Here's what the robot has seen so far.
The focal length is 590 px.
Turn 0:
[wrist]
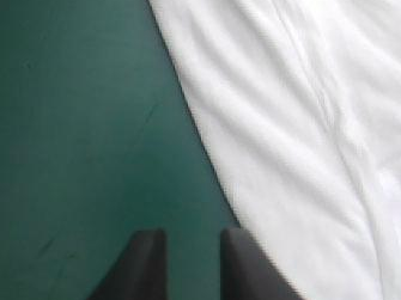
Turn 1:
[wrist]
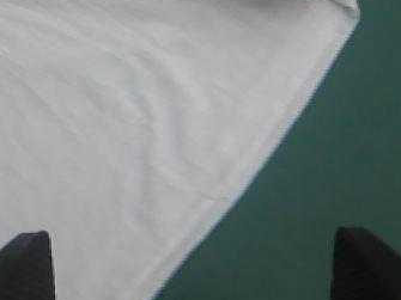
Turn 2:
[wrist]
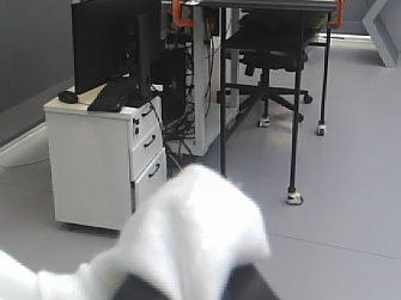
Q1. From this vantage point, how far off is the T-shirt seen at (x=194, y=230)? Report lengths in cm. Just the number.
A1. 9.9

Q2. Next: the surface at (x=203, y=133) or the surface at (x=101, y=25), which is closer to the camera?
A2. surface at (x=101, y=25)

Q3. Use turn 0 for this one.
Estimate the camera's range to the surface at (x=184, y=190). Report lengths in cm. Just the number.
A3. 30.0

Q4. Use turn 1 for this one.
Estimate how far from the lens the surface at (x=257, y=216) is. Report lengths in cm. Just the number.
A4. 39.4

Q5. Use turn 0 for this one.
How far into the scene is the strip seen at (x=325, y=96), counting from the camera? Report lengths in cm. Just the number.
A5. 30.5

